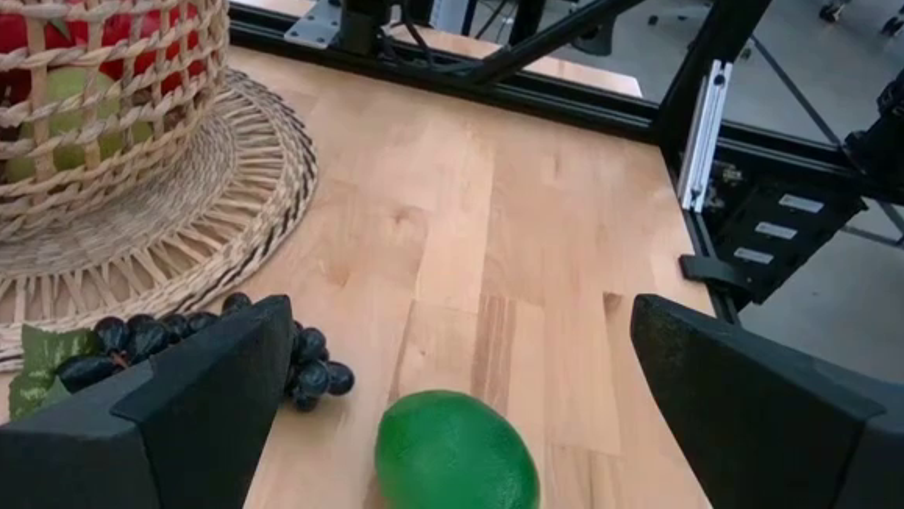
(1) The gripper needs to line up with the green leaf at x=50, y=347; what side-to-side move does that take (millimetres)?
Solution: left by 179 millimetres
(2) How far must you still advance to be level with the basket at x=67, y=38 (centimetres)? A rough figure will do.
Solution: 15 centimetres
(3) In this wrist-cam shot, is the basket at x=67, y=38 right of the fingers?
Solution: no
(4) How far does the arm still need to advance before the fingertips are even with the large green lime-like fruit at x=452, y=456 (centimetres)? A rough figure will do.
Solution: 7 centimetres
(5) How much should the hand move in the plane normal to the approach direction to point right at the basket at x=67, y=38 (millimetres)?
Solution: left by 169 millimetres, up by 61 millimetres
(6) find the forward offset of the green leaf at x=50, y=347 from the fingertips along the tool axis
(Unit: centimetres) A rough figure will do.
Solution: 10 centimetres
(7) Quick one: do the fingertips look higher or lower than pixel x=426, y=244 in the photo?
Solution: lower
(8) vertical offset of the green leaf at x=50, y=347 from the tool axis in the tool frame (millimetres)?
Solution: down by 74 millimetres
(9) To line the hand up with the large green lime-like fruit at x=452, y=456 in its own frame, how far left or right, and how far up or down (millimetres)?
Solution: right by 6 millimetres, down by 109 millimetres
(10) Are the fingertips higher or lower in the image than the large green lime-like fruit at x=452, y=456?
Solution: higher
